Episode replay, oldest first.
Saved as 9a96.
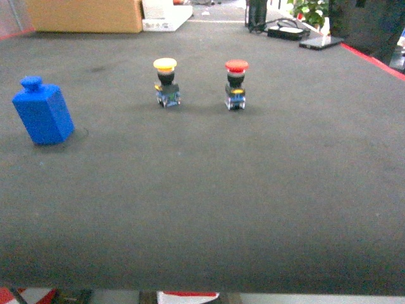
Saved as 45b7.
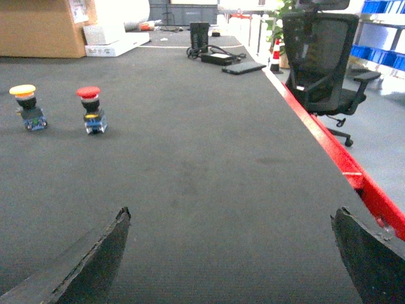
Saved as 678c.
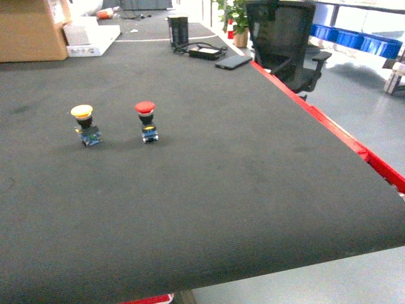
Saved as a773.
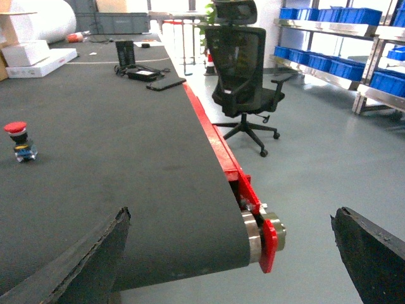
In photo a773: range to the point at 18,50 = 110.1cm
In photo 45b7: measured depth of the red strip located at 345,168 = 40.0cm
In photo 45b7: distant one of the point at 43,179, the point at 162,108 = The point at 162,108
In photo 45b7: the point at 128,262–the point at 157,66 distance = 88.6cm
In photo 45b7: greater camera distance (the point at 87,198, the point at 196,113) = The point at 196,113
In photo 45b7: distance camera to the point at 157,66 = 100.0cm
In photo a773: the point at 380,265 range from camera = 7.5cm
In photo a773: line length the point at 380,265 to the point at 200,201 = 37.7cm
